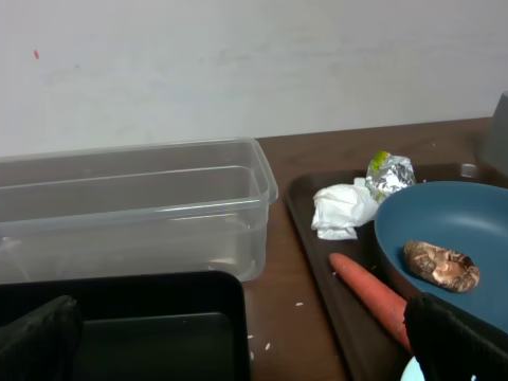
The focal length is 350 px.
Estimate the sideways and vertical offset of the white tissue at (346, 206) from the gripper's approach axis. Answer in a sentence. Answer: You'd move 0.118 metres to the right and 0.120 metres down.
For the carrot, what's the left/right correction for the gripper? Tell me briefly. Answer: 0.110 metres to the right, more or less.
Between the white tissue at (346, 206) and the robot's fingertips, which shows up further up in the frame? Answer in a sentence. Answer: In the frame, the white tissue at (346, 206) appears further up.
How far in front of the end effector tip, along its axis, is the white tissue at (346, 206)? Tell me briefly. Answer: About 0.279 metres along the axis.
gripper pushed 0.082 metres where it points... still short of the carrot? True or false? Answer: true
